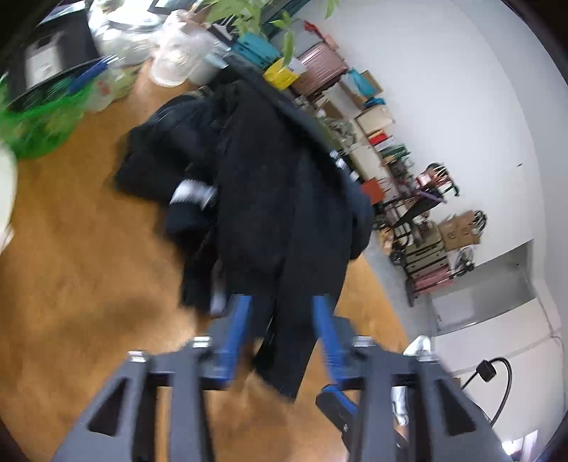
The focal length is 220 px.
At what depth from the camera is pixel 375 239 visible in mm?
2071

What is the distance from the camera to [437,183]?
160.8cm

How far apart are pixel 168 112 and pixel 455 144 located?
2.838 m

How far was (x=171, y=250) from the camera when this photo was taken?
0.682 ft

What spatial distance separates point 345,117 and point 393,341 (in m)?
1.954

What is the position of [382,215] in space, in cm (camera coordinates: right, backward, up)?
(103.6, -207.0, 30.0)

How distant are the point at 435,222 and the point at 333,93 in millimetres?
2010

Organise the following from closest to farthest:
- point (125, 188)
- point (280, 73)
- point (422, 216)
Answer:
point (125, 188), point (280, 73), point (422, 216)

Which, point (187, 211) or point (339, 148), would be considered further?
point (339, 148)

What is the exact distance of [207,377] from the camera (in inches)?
2.52

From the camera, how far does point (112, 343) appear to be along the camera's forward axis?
13.2 centimetres

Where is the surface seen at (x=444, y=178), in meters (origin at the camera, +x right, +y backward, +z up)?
(1.537, -1.585, 0.623)

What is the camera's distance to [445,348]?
8.956 ft

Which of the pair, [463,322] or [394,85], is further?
[463,322]

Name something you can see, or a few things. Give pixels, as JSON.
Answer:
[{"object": "clothes", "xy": [269, 184]}]

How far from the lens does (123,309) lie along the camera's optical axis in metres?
0.152

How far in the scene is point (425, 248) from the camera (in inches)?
91.43

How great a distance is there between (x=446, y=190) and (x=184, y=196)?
2188mm
